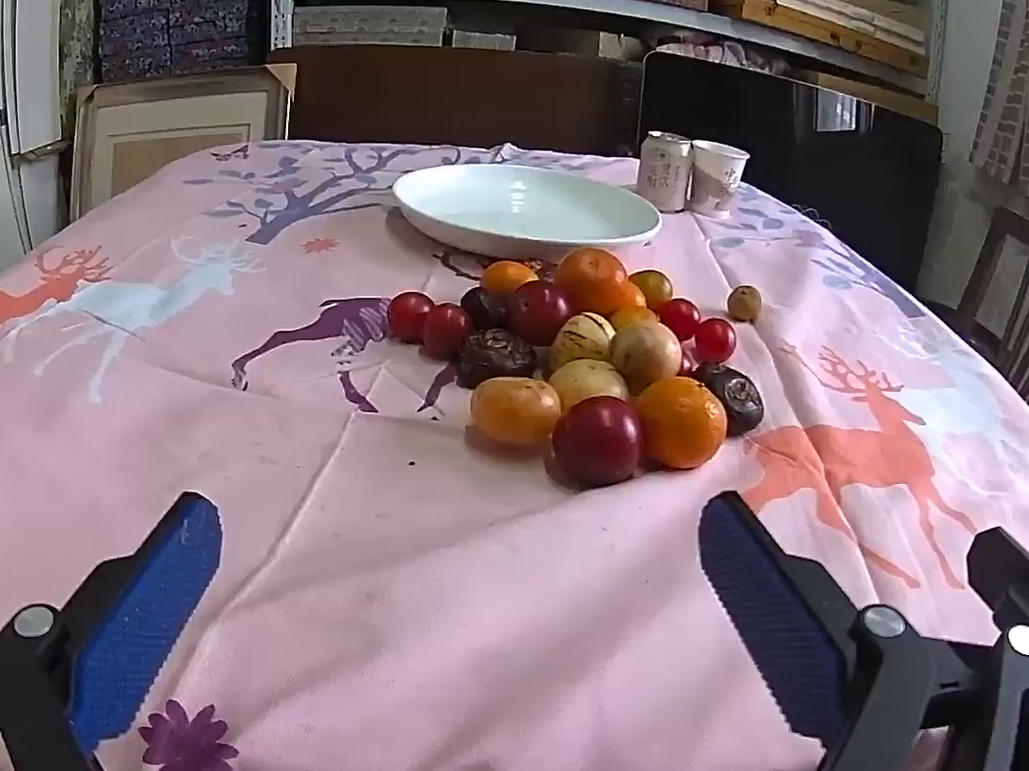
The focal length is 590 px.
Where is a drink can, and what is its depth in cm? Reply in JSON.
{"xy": [665, 154], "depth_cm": 62.9}
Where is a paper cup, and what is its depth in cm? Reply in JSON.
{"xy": [717, 163], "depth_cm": 61.8}
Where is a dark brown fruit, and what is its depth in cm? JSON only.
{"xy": [491, 356], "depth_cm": 31.7}
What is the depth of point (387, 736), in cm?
13.7
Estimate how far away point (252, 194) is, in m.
0.609
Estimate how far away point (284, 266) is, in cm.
44.5
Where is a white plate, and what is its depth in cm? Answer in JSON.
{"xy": [485, 209], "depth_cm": 58.6}
